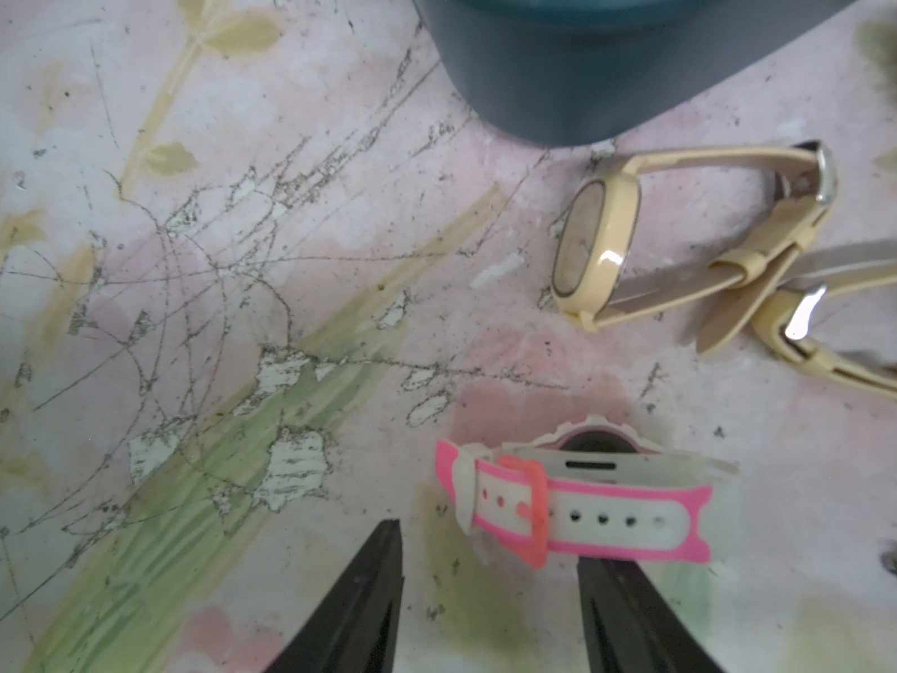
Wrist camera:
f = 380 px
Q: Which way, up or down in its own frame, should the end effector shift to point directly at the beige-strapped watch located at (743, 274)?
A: up
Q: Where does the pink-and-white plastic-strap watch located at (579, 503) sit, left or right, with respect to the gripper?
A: right
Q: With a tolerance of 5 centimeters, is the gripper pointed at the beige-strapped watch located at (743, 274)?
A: no
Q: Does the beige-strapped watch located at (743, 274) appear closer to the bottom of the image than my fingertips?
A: no
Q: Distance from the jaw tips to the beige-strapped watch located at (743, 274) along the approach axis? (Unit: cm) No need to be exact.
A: 3
